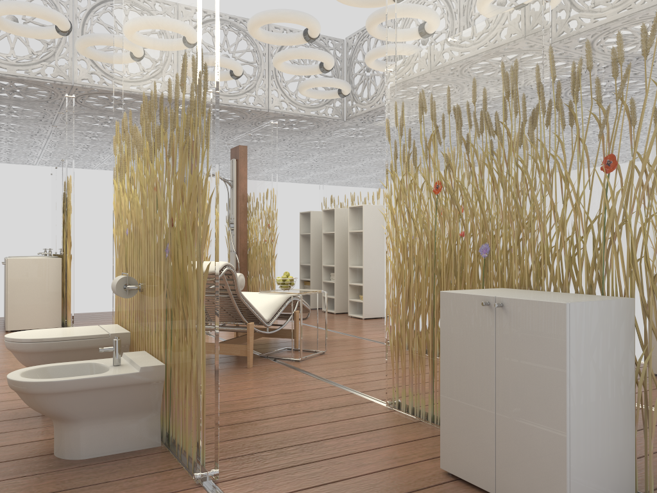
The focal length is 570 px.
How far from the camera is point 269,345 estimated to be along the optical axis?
5.34 meters

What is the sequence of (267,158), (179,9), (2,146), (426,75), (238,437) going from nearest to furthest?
(179,9), (238,437), (426,75), (267,158), (2,146)

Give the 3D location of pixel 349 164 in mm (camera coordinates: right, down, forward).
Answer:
(310, -1181, 8215)

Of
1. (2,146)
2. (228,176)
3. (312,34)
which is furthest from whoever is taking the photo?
(2,146)

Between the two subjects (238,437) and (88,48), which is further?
(88,48)

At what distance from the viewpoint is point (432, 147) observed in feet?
9.46

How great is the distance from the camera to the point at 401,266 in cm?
310

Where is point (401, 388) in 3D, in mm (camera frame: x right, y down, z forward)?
(399, 769, 3092)

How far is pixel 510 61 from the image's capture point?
8.03ft

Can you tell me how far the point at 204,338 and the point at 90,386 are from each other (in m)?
0.56

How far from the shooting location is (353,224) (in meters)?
7.61

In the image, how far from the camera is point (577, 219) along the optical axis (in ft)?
7.09

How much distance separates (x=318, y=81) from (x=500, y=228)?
5.29 meters

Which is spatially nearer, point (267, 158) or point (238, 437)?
point (238, 437)

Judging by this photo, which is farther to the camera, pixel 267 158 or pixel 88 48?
pixel 267 158

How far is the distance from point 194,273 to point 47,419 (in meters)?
1.49

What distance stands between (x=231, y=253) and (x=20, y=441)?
18.8 feet

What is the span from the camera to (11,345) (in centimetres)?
298

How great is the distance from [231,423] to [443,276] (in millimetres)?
1315

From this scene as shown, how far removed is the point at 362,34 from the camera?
26.5ft

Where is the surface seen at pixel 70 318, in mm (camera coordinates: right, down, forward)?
(-2853, 797, 6286)

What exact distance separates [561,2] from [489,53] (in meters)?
0.39

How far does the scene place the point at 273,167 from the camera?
25.2 ft
